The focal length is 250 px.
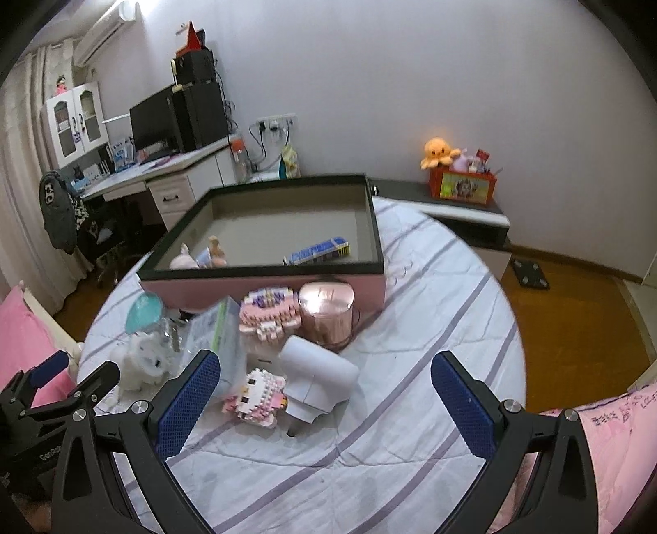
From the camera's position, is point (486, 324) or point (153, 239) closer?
point (486, 324)

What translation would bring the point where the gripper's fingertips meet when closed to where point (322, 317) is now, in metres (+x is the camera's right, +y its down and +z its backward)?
(-0.002, -0.010, -0.060)

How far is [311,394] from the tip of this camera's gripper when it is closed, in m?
0.046

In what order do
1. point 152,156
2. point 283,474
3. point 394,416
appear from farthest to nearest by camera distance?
point 152,156, point 394,416, point 283,474

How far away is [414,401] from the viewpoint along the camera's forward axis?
0.557ft

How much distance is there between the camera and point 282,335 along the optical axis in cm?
19.2

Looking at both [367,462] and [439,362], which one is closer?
[439,362]

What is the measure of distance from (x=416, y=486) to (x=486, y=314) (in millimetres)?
180

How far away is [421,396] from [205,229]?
0.394m

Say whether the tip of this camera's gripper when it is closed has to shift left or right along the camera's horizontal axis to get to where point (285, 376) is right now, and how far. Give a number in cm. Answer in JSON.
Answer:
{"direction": "left", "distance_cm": 3.3}

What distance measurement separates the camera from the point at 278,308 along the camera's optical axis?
0.198 m

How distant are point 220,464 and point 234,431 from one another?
0.031m

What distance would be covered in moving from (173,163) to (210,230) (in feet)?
2.883

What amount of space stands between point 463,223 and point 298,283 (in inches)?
41.47

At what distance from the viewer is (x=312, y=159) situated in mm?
1319

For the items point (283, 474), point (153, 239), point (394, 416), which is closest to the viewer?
point (283, 474)

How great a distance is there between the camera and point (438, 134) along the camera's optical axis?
104.9 cm

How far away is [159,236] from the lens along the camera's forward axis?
186.8 cm

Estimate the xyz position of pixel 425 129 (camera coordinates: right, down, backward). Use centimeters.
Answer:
(52.3, -78.3, -105.3)

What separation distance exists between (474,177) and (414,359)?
113.9 cm

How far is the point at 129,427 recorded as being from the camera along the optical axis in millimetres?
49

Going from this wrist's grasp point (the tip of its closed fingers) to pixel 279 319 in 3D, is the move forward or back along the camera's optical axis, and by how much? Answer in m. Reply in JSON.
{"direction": "forward", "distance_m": 0.064}

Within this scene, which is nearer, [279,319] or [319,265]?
[279,319]

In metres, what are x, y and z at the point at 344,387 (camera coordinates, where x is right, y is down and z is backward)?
(0.014, 0.071, -0.159)

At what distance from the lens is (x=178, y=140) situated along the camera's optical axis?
3.333ft

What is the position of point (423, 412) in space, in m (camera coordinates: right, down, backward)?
(0.076, 0.099, -0.162)

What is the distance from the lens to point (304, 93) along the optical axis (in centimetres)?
105.8
